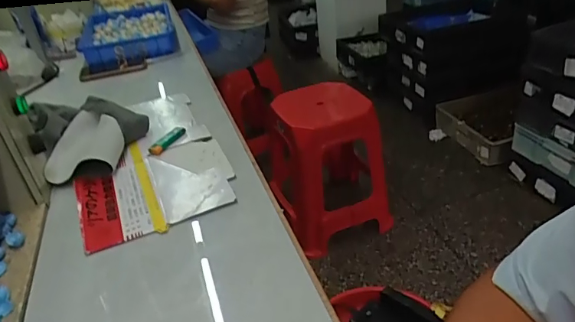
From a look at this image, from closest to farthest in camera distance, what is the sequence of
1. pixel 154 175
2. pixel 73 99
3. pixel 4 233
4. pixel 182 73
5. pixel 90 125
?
pixel 4 233
pixel 154 175
pixel 90 125
pixel 182 73
pixel 73 99

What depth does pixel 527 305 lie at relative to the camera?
15.39 inches

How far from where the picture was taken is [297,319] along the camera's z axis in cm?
45.7

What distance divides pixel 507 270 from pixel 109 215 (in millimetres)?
494

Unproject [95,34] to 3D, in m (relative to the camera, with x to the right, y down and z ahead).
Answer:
(-0.535, -0.351, 1.246)

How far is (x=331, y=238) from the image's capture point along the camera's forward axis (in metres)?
1.485

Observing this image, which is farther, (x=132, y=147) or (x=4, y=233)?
(x=132, y=147)

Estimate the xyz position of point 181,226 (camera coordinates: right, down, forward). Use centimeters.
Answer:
(-14.0, 8.5, 59.0)

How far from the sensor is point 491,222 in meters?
1.546

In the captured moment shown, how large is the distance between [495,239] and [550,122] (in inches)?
16.78

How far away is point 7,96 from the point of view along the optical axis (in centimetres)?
61.0

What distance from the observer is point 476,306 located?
40.6 cm

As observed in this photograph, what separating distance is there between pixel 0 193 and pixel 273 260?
39.8 centimetres

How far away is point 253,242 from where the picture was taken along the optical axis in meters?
0.534

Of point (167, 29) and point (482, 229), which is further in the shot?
point (482, 229)

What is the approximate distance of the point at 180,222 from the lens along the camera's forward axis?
59.9 cm

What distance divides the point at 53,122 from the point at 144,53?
1.327ft

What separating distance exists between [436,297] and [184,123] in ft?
3.088

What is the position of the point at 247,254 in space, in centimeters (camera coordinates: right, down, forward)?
(-4.6, 10.8, 51.9)

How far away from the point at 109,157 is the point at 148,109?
0.252 metres

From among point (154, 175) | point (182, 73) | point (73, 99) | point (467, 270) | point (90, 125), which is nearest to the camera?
point (154, 175)

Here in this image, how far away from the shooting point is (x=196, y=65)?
1.032m

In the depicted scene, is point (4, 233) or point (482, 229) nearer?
point (4, 233)
